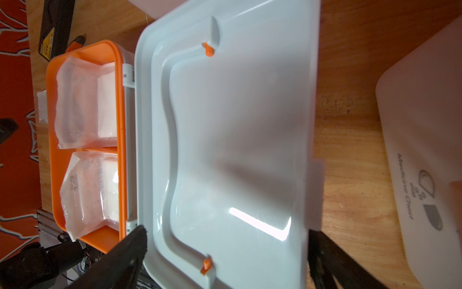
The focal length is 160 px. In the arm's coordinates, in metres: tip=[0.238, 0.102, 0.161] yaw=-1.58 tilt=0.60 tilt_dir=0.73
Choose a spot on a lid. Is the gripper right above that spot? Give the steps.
Lid: at (230, 200)
Going straight down, the gripper lands at: (243, 212)
Gap right in the image: about -0.011 m
Gap up in the image: about 0.007 m
Image right, in the arm's axes = (cos(yaw), sin(yaw)) = (cos(-1.58), sin(-1.58)) = (-0.009, -1.000)
Image up, in the arm's axes = (-sin(yaw), cos(yaw)) = (1.000, -0.009)
Move = gap right * image right + gap up * image up = -0.011 * (-0.009, -1.000) + 0.007 * (1.000, -0.009) = (0.007, 0.011) m
New position = tip + move = (0.238, 0.102) + (0.007, 0.011) = (0.245, 0.113) m
Length of the move = sqrt(0.007^2 + 0.011^2) = 0.013 m
Lined up (within 0.02 m)? 0.013 < 0.02, so yes
